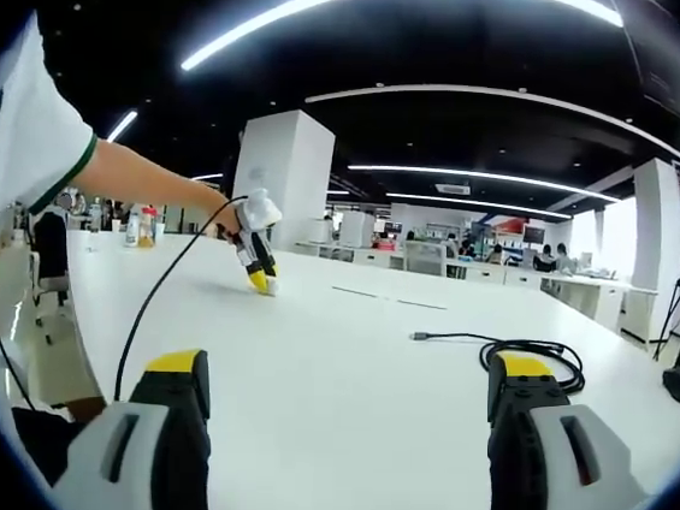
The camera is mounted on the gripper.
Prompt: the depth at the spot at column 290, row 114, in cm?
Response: 318.7 centimeters

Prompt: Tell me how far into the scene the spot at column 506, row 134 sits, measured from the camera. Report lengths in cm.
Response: 288.7 centimeters

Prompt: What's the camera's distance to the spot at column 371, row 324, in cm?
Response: 41.7 centimeters

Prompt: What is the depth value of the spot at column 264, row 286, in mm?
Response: 506 millimeters

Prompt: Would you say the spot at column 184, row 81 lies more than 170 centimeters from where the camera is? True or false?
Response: True

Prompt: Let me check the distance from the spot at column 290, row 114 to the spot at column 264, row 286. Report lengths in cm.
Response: 342.7 centimeters

